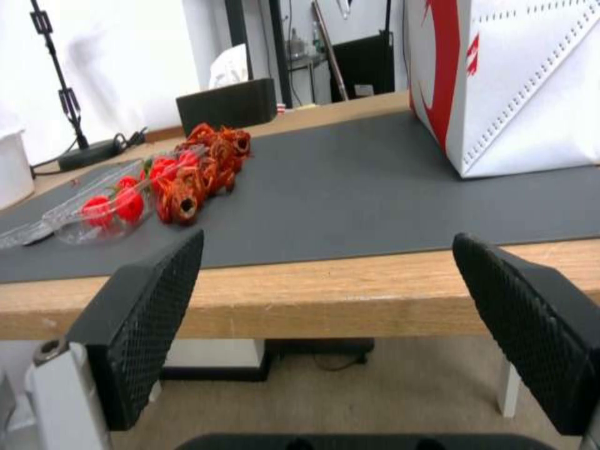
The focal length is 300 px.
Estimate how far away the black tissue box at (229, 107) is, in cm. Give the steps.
True size ≈ 24.4 cm
Endpoints: (180, 117), (275, 98)
Size in the image = √((275 - 180)² + (117 - 98)²) = 97 px
Depth = focal length · true size / size in the image = 300 · 24.4 / 97 = 75.5 cm
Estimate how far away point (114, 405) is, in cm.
7.8
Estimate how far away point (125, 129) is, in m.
0.95
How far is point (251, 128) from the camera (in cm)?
73.8
